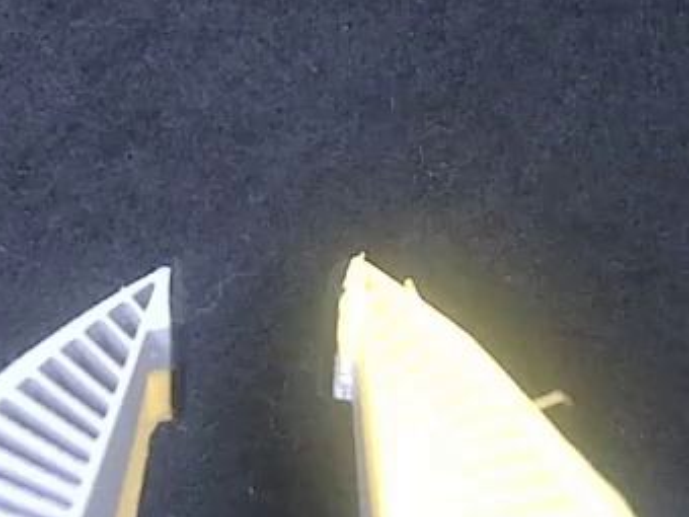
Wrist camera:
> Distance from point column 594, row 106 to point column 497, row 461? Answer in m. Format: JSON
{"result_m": 0.102}
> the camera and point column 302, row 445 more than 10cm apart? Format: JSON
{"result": true}
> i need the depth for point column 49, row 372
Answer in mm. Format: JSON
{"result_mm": 106}
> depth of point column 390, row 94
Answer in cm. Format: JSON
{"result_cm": 16.9}
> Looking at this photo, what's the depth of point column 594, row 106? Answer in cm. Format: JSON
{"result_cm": 17.8}
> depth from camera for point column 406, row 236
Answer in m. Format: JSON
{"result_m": 0.167}
